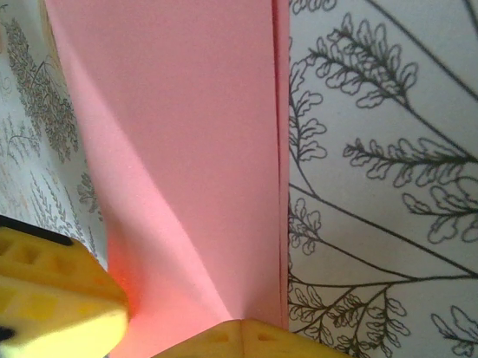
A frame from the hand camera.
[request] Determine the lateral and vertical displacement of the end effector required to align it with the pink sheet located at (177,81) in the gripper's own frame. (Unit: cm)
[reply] left 1.6 centimetres; up 6.5 centimetres
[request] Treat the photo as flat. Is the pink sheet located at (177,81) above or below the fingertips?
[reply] above
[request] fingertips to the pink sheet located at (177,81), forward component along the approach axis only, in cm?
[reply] 1.5 centimetres
